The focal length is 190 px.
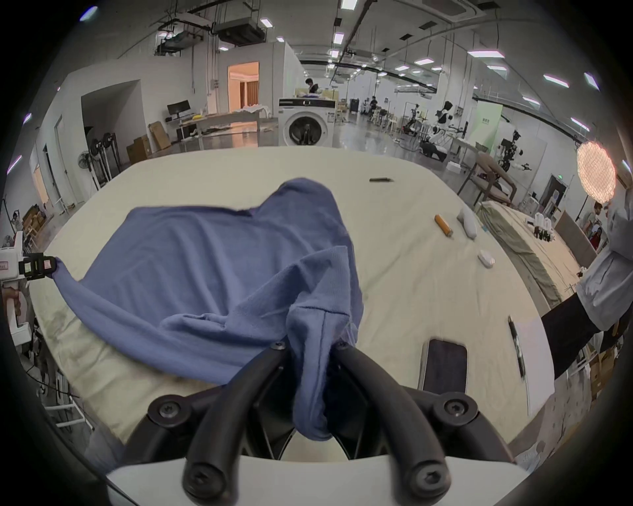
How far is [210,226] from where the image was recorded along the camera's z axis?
36.0cm

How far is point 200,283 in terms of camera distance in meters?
0.274

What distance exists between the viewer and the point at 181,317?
0.485 feet

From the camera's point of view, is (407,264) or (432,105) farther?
(432,105)

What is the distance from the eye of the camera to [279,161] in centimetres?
67.2

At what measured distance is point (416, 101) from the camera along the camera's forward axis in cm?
502.5

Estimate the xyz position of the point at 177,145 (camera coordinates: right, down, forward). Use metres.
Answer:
(-3.920, -3.029, 3.725)

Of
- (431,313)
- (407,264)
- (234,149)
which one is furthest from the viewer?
(234,149)

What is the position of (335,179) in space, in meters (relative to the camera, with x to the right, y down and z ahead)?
(0.062, -0.240, 0.573)

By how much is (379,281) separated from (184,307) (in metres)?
0.325

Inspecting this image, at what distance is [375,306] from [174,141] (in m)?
6.811

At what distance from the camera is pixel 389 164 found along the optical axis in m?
0.766

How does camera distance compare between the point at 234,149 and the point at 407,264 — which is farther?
the point at 234,149

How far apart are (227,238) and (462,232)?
614 mm

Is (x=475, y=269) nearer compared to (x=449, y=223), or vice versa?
(x=475, y=269)

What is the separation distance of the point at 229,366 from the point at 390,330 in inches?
8.42

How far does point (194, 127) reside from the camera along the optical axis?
416.3 centimetres

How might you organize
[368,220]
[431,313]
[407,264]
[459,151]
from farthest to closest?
1. [459,151]
2. [368,220]
3. [407,264]
4. [431,313]

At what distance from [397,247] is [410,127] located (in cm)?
834.4

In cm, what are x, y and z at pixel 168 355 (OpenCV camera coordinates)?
(-13.8, 9.5, 12.1)

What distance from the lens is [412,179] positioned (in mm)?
675

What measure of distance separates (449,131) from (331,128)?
3735 millimetres

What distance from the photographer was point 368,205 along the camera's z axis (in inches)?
18.55
